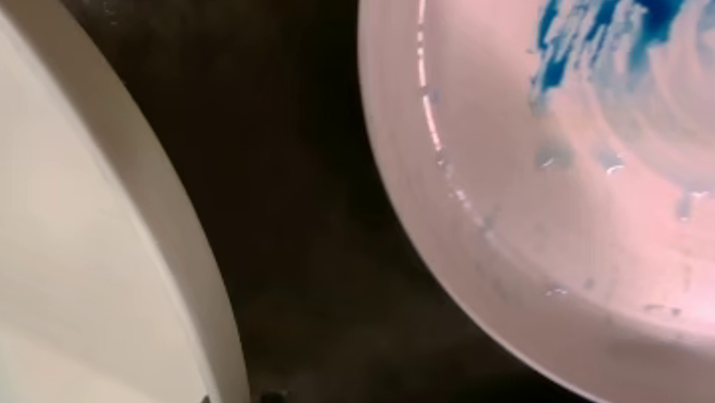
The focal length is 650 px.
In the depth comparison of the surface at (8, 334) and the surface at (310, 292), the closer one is the surface at (8, 334).
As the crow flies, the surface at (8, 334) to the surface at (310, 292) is 9.5 cm.
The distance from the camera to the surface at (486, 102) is 15.9 cm.
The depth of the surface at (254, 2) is 16.6 cm.
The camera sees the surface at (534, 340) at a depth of 16.5 cm.
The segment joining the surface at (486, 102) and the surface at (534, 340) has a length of 5.8 cm.
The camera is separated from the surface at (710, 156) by 16.1 cm.
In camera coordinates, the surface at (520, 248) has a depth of 16.9 cm.
